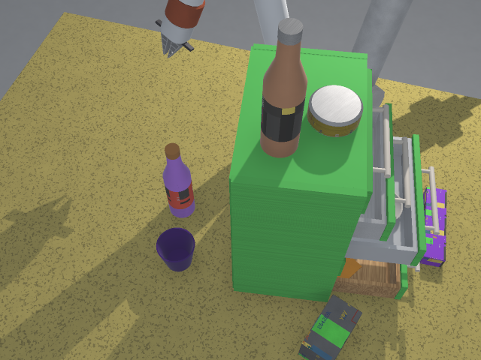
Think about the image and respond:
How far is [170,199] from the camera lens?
120.5cm

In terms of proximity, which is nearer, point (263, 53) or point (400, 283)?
point (263, 53)

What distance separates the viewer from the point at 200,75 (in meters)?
1.510

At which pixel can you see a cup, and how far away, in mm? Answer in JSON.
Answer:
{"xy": [176, 248], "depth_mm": 1210}

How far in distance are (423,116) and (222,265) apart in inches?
26.66

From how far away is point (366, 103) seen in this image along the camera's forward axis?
885mm

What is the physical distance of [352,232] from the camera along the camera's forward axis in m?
0.878

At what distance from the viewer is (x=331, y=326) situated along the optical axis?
1.043 meters

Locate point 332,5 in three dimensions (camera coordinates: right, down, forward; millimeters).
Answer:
(489, -927, 2858)

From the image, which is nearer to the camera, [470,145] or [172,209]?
[172,209]

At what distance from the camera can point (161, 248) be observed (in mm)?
1164

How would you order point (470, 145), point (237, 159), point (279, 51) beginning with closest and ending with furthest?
point (279, 51)
point (237, 159)
point (470, 145)

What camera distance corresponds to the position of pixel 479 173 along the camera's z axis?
1.328 meters

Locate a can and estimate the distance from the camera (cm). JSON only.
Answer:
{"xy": [334, 111], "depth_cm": 83.0}

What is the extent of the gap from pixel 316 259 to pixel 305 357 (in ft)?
0.745

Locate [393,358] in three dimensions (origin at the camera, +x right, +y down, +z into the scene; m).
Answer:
(0.307, 0.360, 1.082)

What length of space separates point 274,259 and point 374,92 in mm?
467

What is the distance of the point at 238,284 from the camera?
1128 mm

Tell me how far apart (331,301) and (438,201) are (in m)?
0.379
